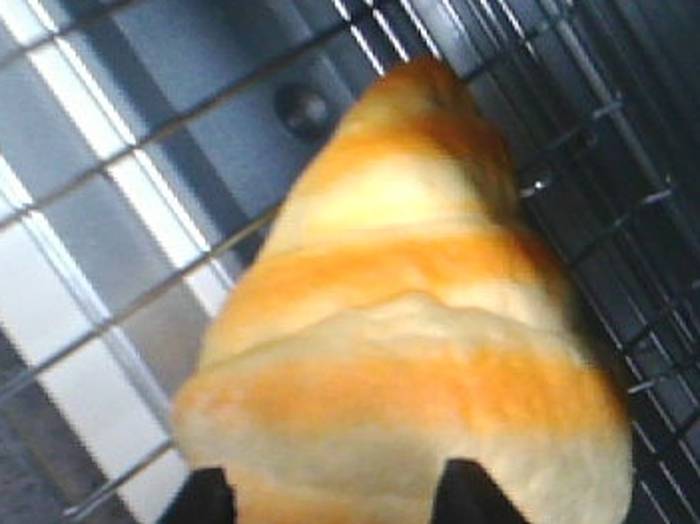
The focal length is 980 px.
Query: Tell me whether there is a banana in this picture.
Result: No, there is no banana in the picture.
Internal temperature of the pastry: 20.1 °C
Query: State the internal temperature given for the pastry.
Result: 20.1 °C
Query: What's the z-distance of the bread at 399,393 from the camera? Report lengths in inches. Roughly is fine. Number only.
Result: 6
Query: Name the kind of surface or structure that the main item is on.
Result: A metal wire rack or basket
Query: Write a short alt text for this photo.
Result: A golden-brown, cone-shaped baked roll is seen close up near the dark tips of a gripper.
